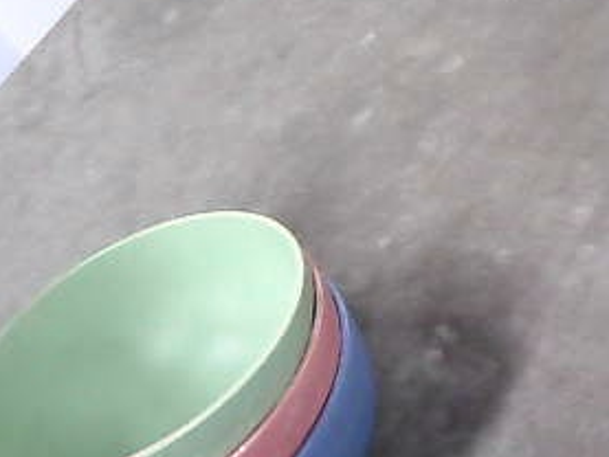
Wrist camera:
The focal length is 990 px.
Distance from camera: which is greater, the surface at (31, 192) or the green bowl near (135, 352)?
surface at (31, 192)

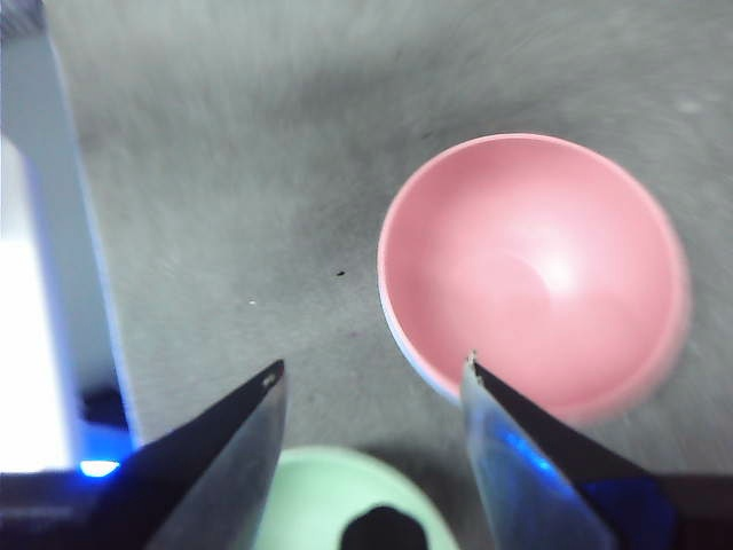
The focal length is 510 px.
Distance from camera: which is greater, the surface at (596, 119) or the surface at (619, 437)?
surface at (596, 119)

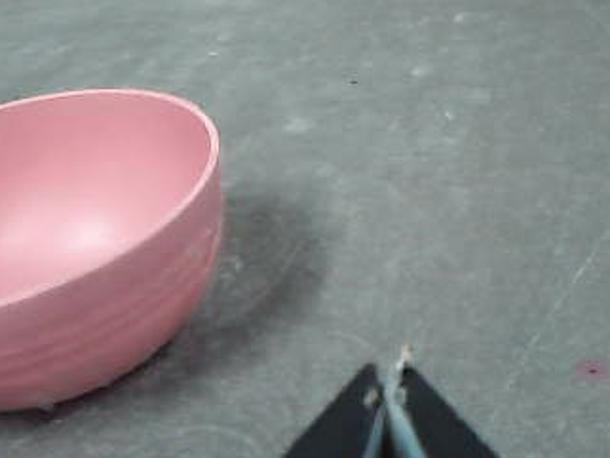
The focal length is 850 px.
Distance from camera: which is greater, the surface at (599, 449) or the surface at (379, 166)?
surface at (379, 166)

